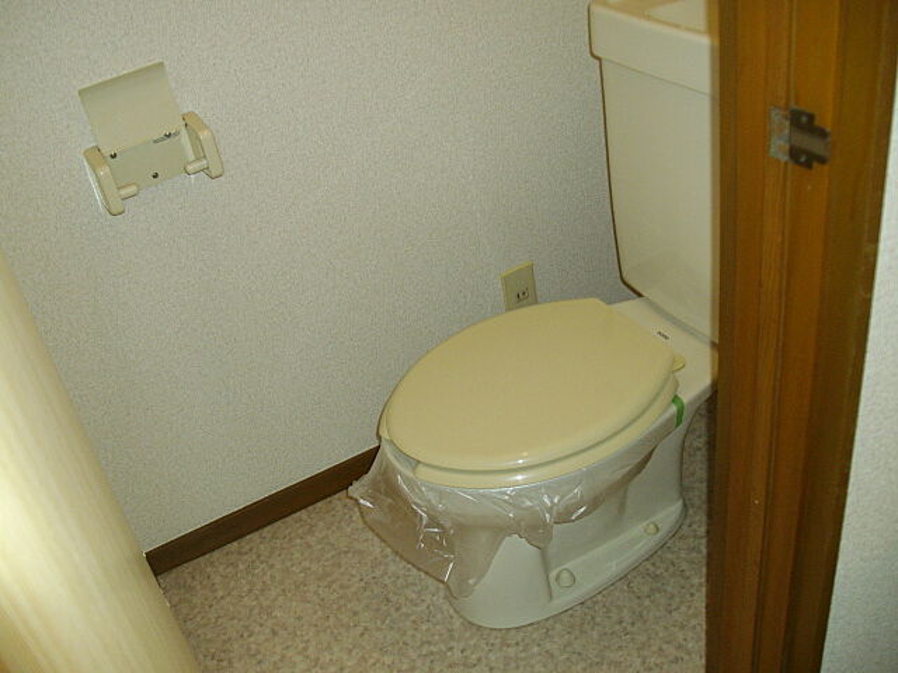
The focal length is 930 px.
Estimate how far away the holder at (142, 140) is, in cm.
130.8
